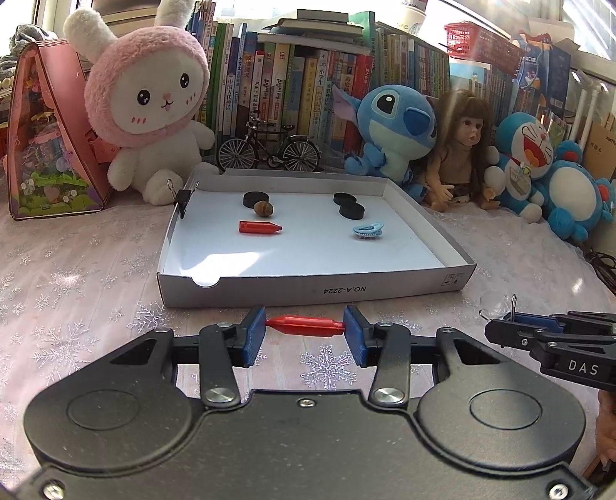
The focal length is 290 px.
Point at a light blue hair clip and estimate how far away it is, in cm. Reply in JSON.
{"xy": [367, 230], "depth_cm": 33.2}
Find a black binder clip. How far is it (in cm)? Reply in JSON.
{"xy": [183, 200], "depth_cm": 28.7}
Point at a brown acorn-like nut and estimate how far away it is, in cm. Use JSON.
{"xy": [263, 209], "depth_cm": 33.4}
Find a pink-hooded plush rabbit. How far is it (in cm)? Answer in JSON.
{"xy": [148, 103], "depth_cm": 25.6}
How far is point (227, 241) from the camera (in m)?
0.291
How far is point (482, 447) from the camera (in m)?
0.037
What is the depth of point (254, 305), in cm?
22.3
